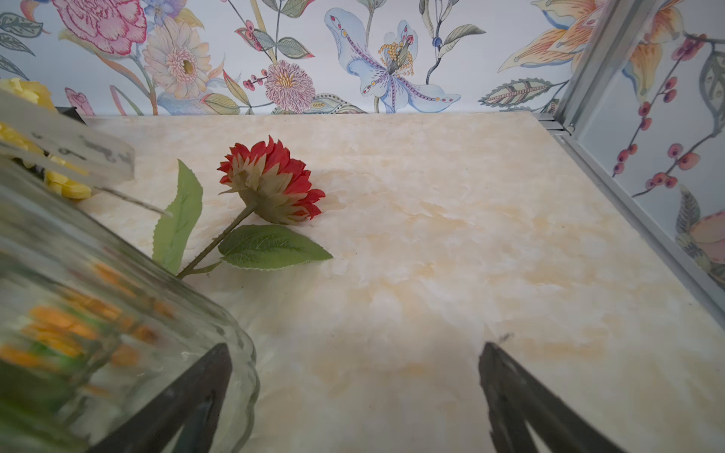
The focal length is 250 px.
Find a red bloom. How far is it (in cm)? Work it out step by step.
Location: (270, 178)
Opposite edges: (231, 153), (320, 212)
Size in pixels = √((320 - 231)² + (212 - 153)²) = 107 px
True size ≈ 9.5 cm
Distance from the camera = focal length × true size / size in pixels = 250 × 9.5 / 107 = 22.2 cm
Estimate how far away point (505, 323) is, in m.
0.180
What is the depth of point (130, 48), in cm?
43.4
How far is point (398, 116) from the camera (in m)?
0.409
